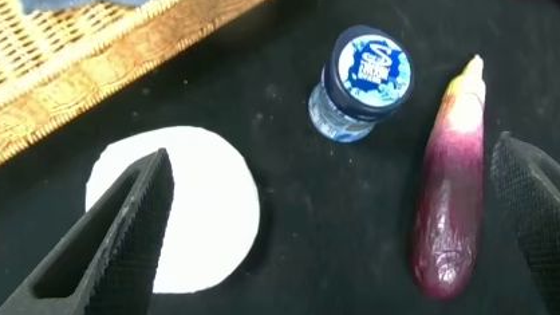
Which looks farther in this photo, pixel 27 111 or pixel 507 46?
pixel 507 46

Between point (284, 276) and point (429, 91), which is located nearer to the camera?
point (284, 276)

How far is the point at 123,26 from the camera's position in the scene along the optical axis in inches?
9.26

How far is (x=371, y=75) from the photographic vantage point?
22.8 cm

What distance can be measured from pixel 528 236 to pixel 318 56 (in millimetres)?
230

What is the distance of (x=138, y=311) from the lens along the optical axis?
0.094 metres

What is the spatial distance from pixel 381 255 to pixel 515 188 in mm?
194

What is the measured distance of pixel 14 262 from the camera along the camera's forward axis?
27.4 centimetres

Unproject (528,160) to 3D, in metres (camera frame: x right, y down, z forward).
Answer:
(0.060, 0.001, 0.101)

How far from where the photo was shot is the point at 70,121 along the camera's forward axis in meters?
0.290

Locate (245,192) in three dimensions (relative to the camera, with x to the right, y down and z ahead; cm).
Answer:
(-2.1, 2.2, 27.2)

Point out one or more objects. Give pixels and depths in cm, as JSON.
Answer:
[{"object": "tape roll", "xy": [192, 205], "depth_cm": 26.8}]

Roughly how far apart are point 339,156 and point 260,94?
2.73 inches

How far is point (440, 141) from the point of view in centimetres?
27.6

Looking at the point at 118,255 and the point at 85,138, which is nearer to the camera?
the point at 118,255

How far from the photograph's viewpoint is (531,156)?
0.102 meters

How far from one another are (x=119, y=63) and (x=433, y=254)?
0.224 meters

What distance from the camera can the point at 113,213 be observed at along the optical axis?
9.2cm
